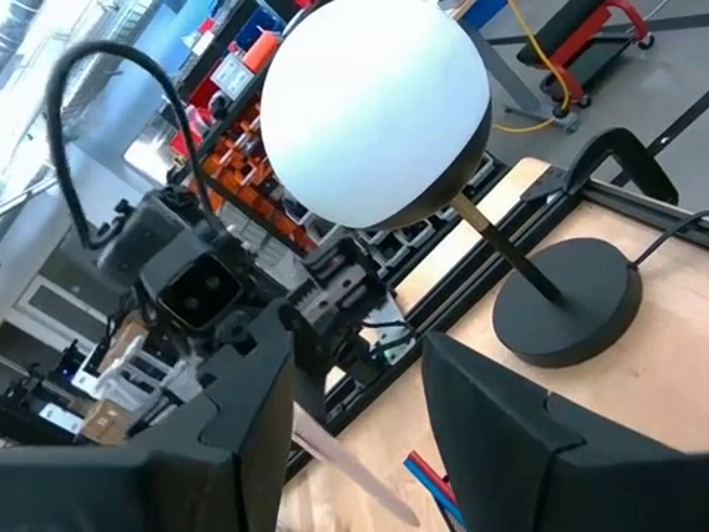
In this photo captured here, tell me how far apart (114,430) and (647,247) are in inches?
201.29

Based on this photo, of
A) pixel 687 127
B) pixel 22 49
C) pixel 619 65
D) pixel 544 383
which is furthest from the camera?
pixel 22 49

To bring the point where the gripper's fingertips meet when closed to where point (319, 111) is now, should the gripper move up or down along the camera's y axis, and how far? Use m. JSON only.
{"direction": "up", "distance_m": 0.140}

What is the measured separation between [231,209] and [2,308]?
3665mm

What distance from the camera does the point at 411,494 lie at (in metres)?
0.541

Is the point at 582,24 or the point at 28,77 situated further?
the point at 28,77

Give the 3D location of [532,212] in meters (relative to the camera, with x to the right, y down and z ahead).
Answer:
(0.239, -0.073, 0.668)

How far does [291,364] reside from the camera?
3.56 inches

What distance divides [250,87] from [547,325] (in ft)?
5.975

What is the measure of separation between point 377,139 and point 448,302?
14.43 inches

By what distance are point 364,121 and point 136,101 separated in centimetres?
566.8

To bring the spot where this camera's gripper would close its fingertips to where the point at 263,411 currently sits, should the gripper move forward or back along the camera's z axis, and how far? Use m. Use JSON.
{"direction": "back", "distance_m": 0.040}

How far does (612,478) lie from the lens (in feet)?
0.166

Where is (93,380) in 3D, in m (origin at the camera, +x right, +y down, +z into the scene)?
(-2.699, 1.187, 4.659)

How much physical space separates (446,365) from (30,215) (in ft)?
19.261

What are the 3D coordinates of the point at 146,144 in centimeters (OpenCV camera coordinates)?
(-238.8, -140.3, 525.6)

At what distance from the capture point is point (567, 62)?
238.6 centimetres

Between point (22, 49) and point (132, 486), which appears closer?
point (132, 486)

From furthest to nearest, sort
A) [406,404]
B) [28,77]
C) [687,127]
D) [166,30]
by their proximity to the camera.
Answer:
1. [166,30]
2. [28,77]
3. [687,127]
4. [406,404]

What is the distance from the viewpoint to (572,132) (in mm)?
2203

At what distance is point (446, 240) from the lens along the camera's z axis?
809mm

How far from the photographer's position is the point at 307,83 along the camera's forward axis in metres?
0.373

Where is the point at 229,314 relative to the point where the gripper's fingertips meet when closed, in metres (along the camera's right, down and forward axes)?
(-0.079, 0.011, 0.184)

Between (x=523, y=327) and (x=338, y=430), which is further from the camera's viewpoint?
(x=338, y=430)

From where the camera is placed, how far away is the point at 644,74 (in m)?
2.086

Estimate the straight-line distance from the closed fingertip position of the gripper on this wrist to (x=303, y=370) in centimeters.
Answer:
16.5

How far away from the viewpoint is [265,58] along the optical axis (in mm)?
2002
